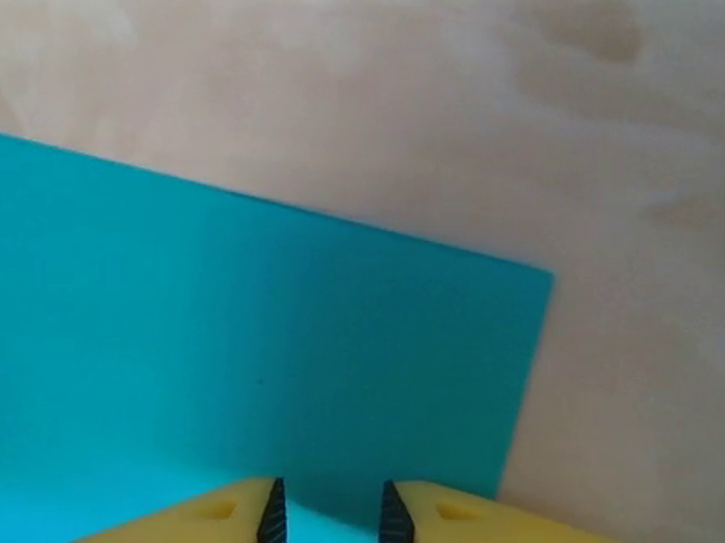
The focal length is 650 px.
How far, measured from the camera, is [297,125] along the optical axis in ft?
0.282

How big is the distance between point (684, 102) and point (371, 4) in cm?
3.8

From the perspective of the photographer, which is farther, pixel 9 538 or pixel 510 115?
pixel 9 538

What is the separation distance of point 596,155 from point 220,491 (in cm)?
6.3

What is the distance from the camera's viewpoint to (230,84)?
3.46 inches

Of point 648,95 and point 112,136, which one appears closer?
point 648,95

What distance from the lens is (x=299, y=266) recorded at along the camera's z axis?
0.090m

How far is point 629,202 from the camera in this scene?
74 mm

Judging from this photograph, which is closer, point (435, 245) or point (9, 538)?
point (435, 245)

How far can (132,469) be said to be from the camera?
0.360 ft

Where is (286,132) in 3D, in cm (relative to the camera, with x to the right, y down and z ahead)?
(-1.0, -1.9, 8.7)

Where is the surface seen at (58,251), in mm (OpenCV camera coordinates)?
(-51, -3, 105)

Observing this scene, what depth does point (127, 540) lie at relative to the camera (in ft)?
0.233

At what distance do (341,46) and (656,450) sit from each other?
6.3 centimetres

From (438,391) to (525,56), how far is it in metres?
0.044

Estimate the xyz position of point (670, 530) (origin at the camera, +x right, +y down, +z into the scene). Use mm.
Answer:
(38, 32, 81)

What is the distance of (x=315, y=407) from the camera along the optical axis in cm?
9.4

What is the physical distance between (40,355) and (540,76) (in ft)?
0.307

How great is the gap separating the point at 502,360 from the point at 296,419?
3.2cm

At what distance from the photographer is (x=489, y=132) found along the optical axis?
7.8 cm

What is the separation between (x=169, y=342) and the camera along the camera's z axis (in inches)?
3.97

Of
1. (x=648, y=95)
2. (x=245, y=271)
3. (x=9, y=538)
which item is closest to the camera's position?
(x=648, y=95)

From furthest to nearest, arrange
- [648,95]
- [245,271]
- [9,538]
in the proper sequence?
[9,538]
[245,271]
[648,95]
